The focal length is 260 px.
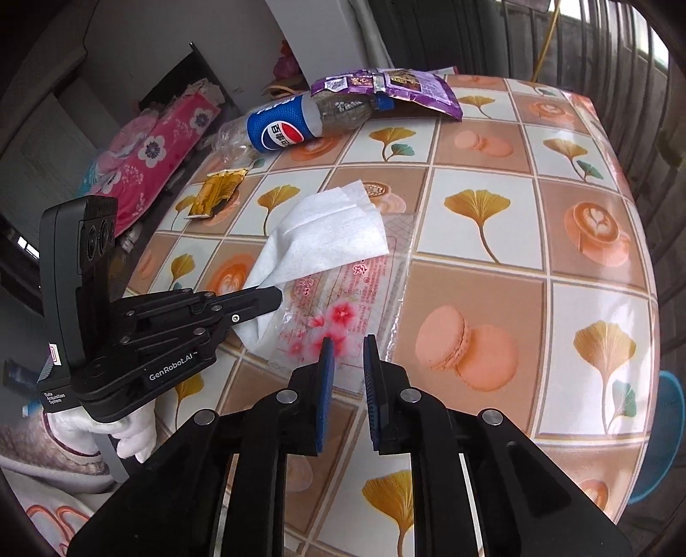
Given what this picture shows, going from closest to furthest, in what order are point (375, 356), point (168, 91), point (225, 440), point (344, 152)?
point (225, 440) < point (375, 356) < point (344, 152) < point (168, 91)

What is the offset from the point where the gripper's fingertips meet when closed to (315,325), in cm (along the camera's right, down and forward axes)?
(-2.2, -1.0, 3.5)

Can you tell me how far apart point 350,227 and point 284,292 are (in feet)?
0.22

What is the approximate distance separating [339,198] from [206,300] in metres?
0.12

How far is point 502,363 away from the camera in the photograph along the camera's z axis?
0.12 metres

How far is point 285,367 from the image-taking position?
156 millimetres

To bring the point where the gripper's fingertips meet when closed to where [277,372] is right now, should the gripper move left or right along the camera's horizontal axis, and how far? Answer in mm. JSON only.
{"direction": "left", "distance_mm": 46}

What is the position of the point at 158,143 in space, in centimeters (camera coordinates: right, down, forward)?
(-146.0, -107.4, 142.8)

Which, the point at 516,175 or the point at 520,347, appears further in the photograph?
the point at 516,175

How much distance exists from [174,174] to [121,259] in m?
0.82

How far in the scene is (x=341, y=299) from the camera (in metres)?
0.17

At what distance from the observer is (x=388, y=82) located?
21.4 cm

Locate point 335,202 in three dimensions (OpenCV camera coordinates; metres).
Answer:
(-0.011, -0.062, 0.199)

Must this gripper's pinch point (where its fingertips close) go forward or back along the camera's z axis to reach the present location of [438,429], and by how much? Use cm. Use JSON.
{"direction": "back", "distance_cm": 6.7}

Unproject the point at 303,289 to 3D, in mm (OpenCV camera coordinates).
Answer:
(-31, 4, 181)

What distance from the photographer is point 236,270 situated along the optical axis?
21.4cm

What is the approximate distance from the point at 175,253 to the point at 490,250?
12.69 inches

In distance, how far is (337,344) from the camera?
0.15 metres

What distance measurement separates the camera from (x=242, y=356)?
170mm

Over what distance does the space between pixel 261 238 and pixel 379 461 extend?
0.640ft

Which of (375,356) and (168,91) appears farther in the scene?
(168,91)

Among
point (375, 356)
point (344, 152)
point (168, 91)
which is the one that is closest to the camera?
point (375, 356)

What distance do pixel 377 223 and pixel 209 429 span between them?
16.1 centimetres

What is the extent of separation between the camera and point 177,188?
170.6 cm

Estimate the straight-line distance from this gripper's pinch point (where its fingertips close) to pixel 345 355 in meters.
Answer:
0.02

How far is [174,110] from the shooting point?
1.45 m
